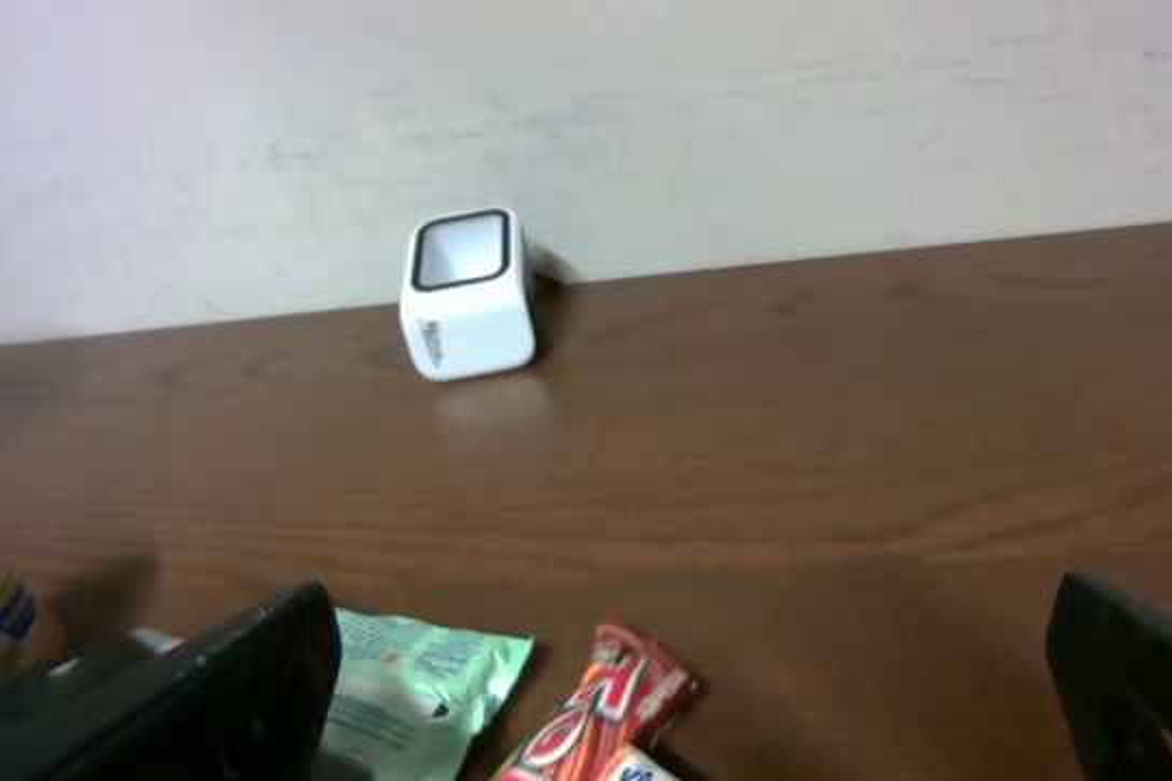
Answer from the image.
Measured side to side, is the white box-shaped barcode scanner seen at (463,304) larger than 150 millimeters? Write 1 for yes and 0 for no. 0
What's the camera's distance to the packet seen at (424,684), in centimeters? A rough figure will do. 26 centimeters
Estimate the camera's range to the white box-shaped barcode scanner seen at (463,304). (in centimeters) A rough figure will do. 47 centimeters
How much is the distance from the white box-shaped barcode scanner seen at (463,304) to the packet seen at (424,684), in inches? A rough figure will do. 11 inches
